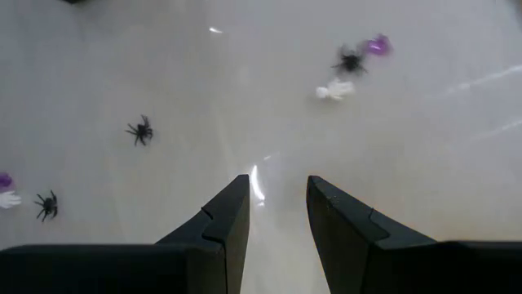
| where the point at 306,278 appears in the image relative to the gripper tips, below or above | below |
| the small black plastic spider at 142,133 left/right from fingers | left: 138 millimeters |
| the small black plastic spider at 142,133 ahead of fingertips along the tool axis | 181 millimeters |
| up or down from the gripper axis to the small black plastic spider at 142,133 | down |
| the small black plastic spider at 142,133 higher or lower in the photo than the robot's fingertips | higher |
